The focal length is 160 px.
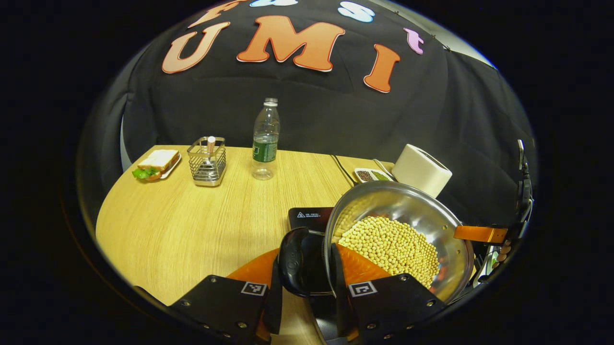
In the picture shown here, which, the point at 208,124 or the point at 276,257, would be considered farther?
the point at 208,124

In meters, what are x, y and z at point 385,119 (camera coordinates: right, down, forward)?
(0.376, -0.306, 0.615)

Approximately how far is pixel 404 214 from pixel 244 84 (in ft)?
2.117

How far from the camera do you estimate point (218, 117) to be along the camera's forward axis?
1.634 feet

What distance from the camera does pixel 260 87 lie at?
45.4 cm

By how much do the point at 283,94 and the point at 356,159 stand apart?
16.78 inches

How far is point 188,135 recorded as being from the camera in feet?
1.694

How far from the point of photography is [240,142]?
581 millimetres

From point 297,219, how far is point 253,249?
0.101 metres

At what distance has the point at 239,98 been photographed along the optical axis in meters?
0.466

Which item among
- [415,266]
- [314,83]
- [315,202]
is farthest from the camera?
[314,83]

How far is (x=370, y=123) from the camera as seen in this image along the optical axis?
62.0 centimetres

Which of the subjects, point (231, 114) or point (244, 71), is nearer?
point (244, 71)

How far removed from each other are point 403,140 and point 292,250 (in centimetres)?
86.3

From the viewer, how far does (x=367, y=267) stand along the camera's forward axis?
9.0 centimetres

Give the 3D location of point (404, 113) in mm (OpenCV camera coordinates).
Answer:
(495, -360, 596)

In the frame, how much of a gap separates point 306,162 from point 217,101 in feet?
1.460

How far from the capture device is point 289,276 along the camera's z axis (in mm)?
86

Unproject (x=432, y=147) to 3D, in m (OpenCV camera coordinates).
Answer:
(0.788, -0.205, 0.703)

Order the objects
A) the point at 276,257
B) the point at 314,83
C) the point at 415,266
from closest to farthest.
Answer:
the point at 276,257
the point at 415,266
the point at 314,83

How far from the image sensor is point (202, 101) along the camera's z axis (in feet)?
1.437

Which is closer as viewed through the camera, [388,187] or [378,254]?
[378,254]

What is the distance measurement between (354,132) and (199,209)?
0.661 m
